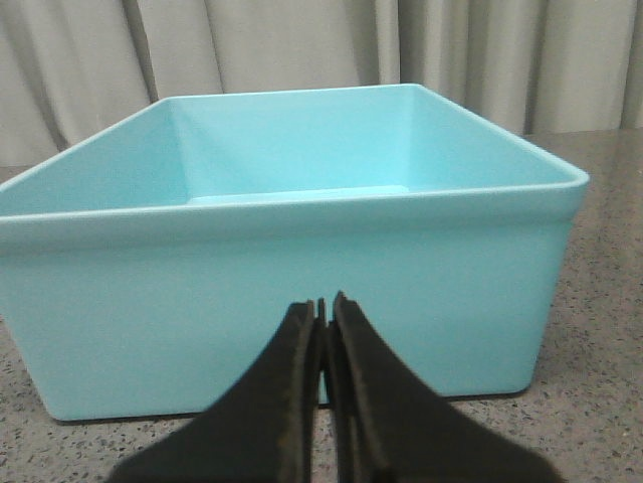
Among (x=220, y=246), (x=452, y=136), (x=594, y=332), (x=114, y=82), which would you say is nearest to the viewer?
(x=220, y=246)

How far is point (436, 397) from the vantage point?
0.074 m

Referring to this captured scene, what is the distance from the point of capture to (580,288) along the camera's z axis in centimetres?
30.6

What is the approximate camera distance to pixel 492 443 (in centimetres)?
6.2

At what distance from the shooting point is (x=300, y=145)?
1.587ft

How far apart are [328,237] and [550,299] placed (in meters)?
0.096

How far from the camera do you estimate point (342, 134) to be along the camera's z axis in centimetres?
48.1

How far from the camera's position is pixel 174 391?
0.214 m

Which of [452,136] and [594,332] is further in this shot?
[452,136]

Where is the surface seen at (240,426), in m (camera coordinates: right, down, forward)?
(-0.011, 0.027, 0.066)

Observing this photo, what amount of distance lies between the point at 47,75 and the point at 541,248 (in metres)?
0.658

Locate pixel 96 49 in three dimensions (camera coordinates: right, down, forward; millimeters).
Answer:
(-278, -209, 614)

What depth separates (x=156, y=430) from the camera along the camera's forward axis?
8.47 inches

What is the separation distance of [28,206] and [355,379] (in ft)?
0.681

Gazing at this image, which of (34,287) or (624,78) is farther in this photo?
(624,78)

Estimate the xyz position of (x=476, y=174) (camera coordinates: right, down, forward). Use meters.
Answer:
(0.093, -0.027, 0.299)

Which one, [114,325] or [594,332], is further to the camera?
[594,332]

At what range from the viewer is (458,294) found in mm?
196

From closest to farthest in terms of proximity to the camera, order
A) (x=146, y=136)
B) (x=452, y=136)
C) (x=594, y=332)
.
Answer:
(x=594, y=332), (x=452, y=136), (x=146, y=136)

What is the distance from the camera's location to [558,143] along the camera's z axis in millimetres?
634

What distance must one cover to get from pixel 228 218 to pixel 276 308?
4.3 cm

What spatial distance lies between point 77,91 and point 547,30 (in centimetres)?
63.2

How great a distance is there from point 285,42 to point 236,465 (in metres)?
0.641
